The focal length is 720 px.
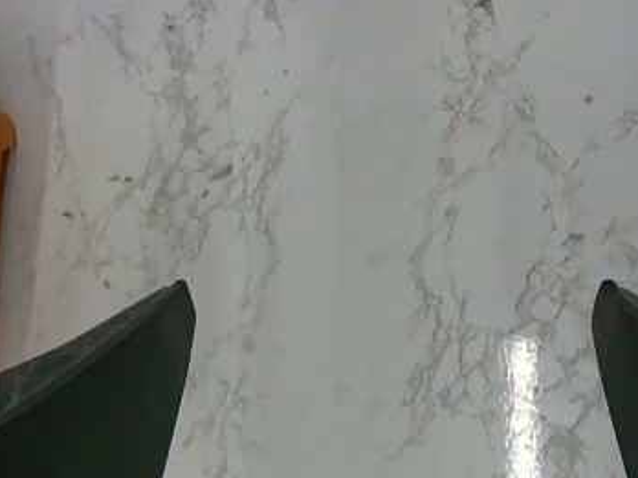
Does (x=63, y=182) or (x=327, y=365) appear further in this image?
(x=63, y=182)

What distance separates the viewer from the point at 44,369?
106 mm

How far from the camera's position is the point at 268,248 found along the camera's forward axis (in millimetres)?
527

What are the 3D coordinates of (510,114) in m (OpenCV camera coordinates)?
(0.118, -0.076, 0.427)

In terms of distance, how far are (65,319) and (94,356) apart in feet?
1.899

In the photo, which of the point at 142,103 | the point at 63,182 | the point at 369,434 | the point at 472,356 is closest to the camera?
the point at 472,356

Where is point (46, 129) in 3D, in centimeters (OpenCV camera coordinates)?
(-25.9, -10.6, 71.4)

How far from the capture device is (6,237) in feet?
2.383

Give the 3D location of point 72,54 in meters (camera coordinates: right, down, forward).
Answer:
(-0.235, -0.179, 0.708)

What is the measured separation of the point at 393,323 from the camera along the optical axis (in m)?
0.458

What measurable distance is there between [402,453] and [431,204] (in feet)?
0.508

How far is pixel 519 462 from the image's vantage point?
1.303 ft

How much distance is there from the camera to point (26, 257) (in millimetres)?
702

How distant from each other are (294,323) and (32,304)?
0.990ft

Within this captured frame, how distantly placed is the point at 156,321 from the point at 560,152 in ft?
1.074

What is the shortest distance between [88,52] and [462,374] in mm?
478

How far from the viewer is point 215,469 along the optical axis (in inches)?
20.85

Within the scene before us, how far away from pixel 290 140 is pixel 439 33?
135 millimetres

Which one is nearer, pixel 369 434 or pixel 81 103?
pixel 369 434

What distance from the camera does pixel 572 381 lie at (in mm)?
385

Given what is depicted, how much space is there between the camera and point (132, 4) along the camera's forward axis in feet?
2.183

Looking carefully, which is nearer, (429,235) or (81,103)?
(429,235)

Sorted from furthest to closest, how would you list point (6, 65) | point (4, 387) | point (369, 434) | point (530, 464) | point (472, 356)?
point (6, 65)
point (369, 434)
point (472, 356)
point (530, 464)
point (4, 387)
